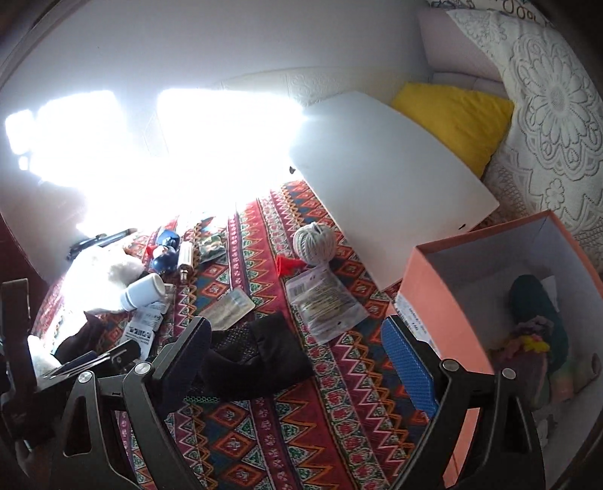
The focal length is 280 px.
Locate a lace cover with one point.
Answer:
[547, 113]

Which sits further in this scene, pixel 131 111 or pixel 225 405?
pixel 131 111

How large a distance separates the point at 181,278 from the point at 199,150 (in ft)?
1.23

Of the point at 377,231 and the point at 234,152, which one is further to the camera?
the point at 234,152

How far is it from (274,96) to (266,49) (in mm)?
137

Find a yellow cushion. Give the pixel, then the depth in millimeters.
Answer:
[456,117], 397 millimeters

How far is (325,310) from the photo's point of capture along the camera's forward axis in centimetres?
32.5

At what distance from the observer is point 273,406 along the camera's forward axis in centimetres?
24.3

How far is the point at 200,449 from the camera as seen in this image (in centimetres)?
20.5

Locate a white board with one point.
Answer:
[388,181]

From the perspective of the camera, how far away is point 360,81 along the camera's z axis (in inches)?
21.46

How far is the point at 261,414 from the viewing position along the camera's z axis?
23.8cm

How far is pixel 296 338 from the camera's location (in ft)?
0.98

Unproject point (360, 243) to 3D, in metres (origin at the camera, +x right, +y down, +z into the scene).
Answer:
(0.097, -0.026, 0.382)

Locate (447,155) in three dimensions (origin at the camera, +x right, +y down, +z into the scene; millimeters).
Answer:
(304, -215, 407)

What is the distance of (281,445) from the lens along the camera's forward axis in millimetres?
209

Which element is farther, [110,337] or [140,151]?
[140,151]

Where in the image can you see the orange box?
(445, 302)

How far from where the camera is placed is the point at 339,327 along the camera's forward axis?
0.31 meters

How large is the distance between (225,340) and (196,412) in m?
0.10

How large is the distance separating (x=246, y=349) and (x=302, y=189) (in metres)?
0.42
